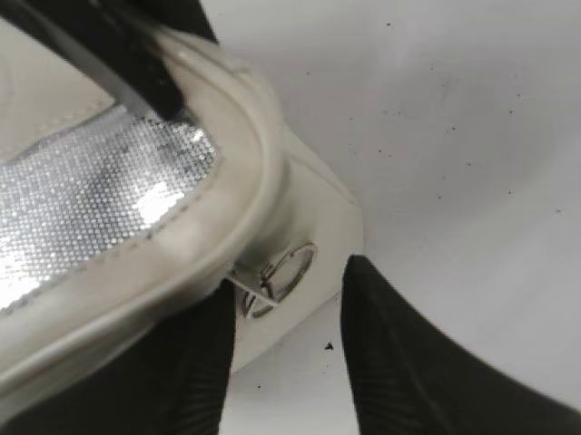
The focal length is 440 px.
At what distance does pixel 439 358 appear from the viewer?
0.074 metres

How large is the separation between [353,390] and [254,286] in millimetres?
37

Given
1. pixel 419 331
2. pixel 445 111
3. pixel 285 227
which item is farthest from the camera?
pixel 445 111

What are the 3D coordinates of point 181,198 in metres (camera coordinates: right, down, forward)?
(-0.022, 0.000, 0.090)

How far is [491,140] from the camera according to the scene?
18.9 centimetres

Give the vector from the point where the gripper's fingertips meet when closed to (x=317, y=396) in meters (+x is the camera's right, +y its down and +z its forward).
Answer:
(0.011, 0.056, 0.065)

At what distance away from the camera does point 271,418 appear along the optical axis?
189 mm

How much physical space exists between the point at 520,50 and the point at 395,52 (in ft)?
0.176

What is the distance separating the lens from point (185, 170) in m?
0.091

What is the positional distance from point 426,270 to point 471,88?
83mm

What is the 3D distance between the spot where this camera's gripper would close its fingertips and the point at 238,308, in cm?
1.5

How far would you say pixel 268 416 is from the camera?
19.0cm

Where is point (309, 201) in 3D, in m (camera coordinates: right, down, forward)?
(0.005, 0.000, 0.132)

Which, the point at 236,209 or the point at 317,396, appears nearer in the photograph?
the point at 236,209

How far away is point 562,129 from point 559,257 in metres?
0.052

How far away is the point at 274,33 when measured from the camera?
9.45 inches

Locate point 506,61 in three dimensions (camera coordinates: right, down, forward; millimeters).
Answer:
(93, -61, 196)

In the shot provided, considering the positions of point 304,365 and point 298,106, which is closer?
point 304,365

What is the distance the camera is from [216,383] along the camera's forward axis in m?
0.098

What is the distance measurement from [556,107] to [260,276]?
5.66 inches

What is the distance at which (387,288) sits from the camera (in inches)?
3.90

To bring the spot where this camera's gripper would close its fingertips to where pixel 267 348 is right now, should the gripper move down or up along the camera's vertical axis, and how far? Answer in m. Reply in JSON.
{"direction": "down", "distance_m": 0.038}

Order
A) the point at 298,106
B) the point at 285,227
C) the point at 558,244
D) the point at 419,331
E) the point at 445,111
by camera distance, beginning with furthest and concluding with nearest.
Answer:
the point at 298,106
the point at 445,111
the point at 558,244
the point at 285,227
the point at 419,331

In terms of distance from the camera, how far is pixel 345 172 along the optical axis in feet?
0.681

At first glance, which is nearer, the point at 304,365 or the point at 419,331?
the point at 419,331

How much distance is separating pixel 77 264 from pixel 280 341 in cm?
12.3

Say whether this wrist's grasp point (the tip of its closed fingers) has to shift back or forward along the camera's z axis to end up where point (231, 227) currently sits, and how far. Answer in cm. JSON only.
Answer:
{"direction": "back", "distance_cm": 3.3}
